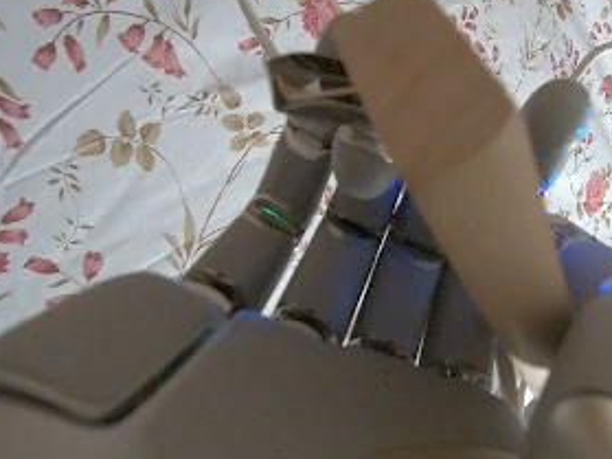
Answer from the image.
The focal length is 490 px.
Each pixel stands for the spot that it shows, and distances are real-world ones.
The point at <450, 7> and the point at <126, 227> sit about 19.4 inches from each other.
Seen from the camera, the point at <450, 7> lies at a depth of 26.1 inches.
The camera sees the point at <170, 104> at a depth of 19.8 inches.
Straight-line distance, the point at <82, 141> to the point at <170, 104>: 3.2 inches.
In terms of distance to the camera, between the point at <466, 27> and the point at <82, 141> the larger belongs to the point at <466, 27>.
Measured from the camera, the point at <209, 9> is 20.1 inches away.
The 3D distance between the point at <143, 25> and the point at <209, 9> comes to 2.5 inches.
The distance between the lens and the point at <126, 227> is 19.5 inches.
